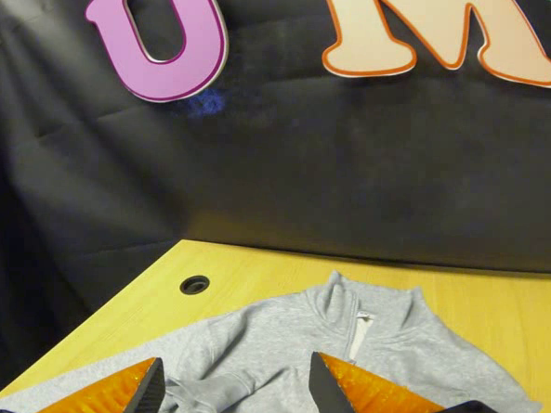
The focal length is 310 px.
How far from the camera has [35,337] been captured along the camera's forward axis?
1.893 feet

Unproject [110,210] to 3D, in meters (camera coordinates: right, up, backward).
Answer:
(-0.375, -0.002, -0.605)

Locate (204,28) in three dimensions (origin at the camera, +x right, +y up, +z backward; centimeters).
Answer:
(-9.0, 30.5, -36.0)

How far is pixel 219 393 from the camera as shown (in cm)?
25.0

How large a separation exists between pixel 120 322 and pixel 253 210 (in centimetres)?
33.8

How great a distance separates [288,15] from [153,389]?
0.48 metres

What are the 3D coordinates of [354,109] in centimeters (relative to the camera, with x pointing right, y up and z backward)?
(11.5, 15.8, -39.4)

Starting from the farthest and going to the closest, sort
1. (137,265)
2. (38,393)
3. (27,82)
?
(137,265)
(27,82)
(38,393)

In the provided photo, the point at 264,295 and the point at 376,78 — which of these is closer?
the point at 376,78

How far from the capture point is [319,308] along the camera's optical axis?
1.320 feet

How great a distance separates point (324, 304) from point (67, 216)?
2.118 feet

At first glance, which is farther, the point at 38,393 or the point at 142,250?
the point at 142,250

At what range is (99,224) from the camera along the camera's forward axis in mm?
625

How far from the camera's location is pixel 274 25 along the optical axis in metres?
0.36

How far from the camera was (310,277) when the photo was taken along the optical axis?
497mm

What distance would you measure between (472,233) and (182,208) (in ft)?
1.76

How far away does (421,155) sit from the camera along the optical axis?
388 millimetres

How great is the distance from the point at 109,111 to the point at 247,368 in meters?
0.56

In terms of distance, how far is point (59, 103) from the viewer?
18.57 inches

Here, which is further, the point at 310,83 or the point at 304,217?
the point at 304,217

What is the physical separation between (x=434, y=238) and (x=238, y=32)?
1.535ft

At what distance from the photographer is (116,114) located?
49.2 cm

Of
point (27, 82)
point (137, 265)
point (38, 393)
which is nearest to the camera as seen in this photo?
point (38, 393)
